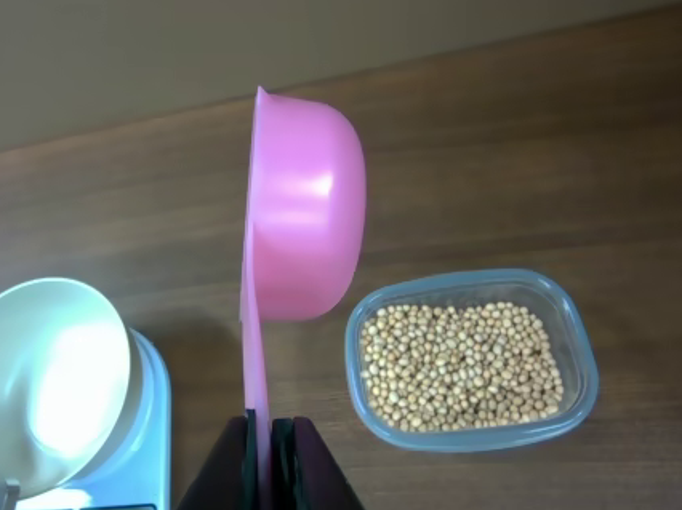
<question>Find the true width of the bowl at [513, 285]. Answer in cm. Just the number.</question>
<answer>16.0</answer>
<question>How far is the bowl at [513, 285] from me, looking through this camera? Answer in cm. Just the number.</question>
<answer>37.6</answer>
